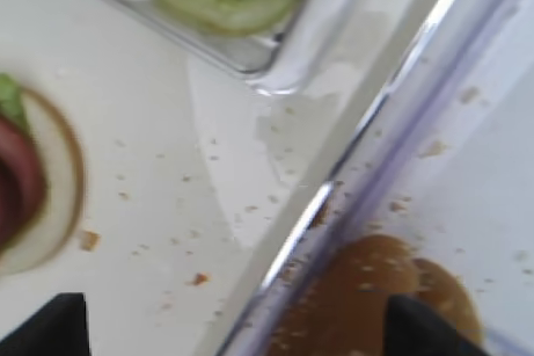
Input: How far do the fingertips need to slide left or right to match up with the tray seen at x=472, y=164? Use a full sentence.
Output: For the fingers to line up with the tray seen at x=472, y=164, the hand should shift 9.2 centimetres to the right.
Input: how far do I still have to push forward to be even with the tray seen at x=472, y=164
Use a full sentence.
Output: Along the gripper's pointing direction, the tray seen at x=472, y=164 lies ahead of the fingertips by 10.9 centimetres.
